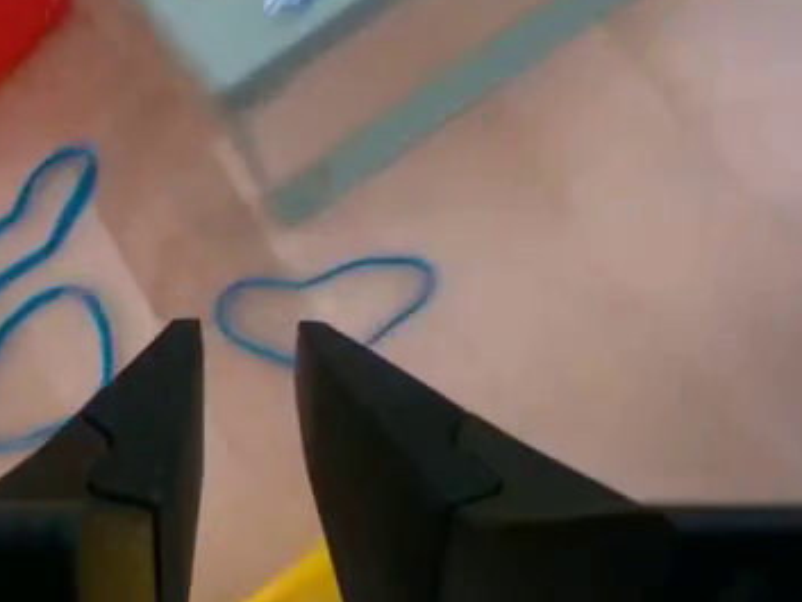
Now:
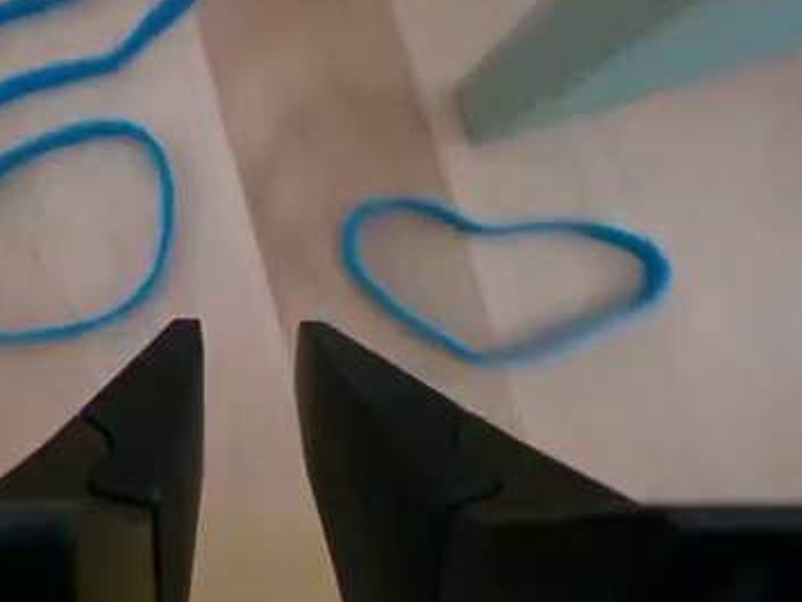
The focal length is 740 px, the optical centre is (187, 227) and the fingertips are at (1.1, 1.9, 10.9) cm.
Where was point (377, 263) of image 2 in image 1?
[243, 324]
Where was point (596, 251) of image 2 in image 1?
[388, 273]
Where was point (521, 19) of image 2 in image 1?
[298, 135]
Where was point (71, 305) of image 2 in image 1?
[64, 404]
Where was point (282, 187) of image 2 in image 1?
[172, 293]
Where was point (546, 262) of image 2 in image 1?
[356, 291]
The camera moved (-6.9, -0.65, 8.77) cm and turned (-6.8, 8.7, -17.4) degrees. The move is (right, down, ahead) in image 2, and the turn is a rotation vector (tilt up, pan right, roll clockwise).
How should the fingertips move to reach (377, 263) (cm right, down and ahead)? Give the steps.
In image 1: (243, 324)
Lens distortion: small
With the camera's turn undone = (243, 324) rotated by (6.8, -8.7, 17.4) degrees = (114, 232)
Shift in x = 114 - 377 = -263 px
Pixels from centre = 114 - 187 = -73 px
Depth = (focal length · move right - pixels from centre · move ahead) / shift = (740 · (-6.9) - (-73) · 8.77) / (-263) = (-5106 - (-640.21)) / (-263) = -4465.79 / (-263) = 17.0 cm
Right of the camera = (x - centre x) · depth / focal length = (377 - 187) · 17.0 / 740 = 4.4 cm
Down from the camera = (y - centre y) · depth / focal length = (263 - 227) · 17.0 / 740 = 0.8 cm
From the fingertips = (right, down, depth) - fingertips = (4.4, 0.8, 17.0) - (1.1, 1.9, 10.9) = (3.3, -1.1, 6.1) cm
Is that point where the fingertips would close? no
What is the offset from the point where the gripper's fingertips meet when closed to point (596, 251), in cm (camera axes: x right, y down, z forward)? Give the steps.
In image 1: (388, 273)
Lens distortion: small
With the camera's turn undone = (388, 273) rotated by (6.8, -8.7, 17.4) degrees = (263, 226)
Shift in x = 263 - 596 = -333 px
Pixels from centre = 263 - 187 = 76 px
Depth = (focal length · move right - pixels from centre · move ahead) / shift = (740 · (-6.9) - 76 · 8.77) / (-333) = (-5106 - 666.52) / (-333) = -5772.52 / (-333) = 17.3 cm
Right of the camera = (x - centre x) · depth / focal length = (596 - 187) · 17.3 / 740 = 9.6 cm
Down from the camera = (y - centre y) · depth / focal length = (251 - 227) · 17.3 / 740 = 0.6 cm
From the fingertips = (right, down, depth) - fingertips = (9.6, 0.6, 17.3) - (1.1, 1.9, 10.9) = (8.5, -1.3, 6.4) cm
Is that point where the fingertips would close? no
